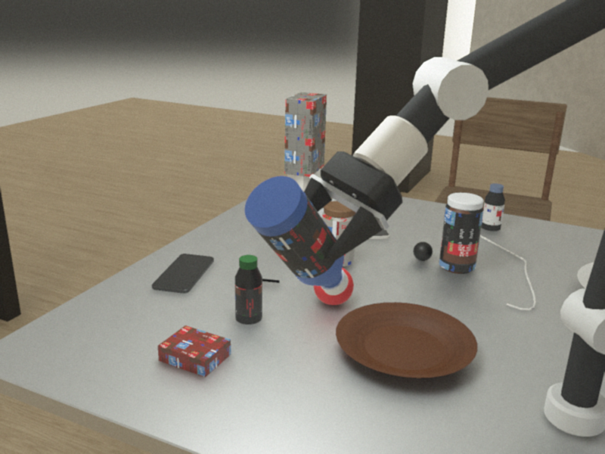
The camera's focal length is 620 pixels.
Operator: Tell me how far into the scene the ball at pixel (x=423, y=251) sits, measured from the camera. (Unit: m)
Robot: The depth is 1.247 meters.
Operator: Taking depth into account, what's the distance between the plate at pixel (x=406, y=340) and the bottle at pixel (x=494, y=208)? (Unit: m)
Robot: Just about 0.561 meters.
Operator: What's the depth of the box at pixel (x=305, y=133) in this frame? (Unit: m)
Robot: Roughly 1.359 meters from the viewpoint.
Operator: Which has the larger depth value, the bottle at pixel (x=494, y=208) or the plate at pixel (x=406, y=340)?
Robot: The bottle is deeper.
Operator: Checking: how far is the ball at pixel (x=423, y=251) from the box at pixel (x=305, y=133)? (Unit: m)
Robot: I get 0.367 meters.
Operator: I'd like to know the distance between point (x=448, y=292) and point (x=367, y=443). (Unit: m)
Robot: I get 0.450 meters.
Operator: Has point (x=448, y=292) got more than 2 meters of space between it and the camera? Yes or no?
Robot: no
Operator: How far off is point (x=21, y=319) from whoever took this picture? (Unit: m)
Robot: Roughly 2.433 meters from the viewpoint.
